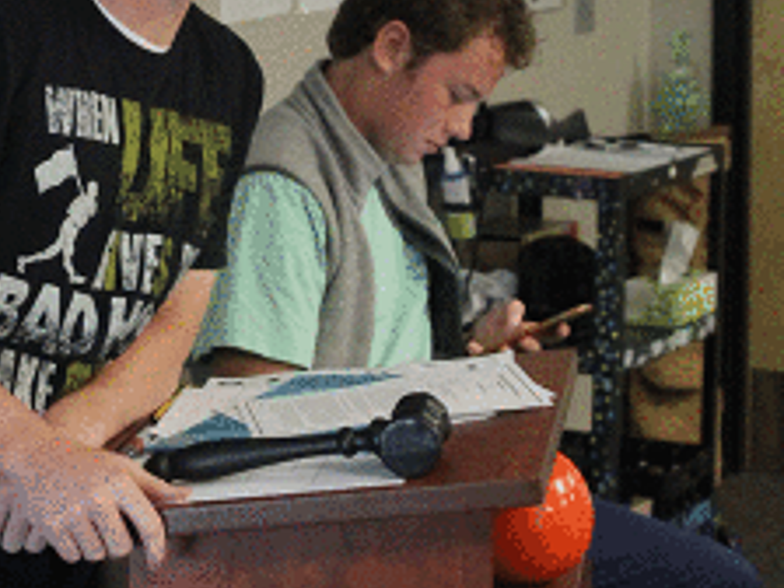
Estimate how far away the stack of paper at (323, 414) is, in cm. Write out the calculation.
Opposite edges: (145, 445), (552, 407)
Physical size: about 34.0 cm
Apparent size = sqrt((552 - 145)^2 + (445 - 407)^2) = 409 px
Focal length: about 2110 px
Distance from the camera = focal length * physical size / apparent size = 2110 * 34.0 / 409 = 175.4 cm
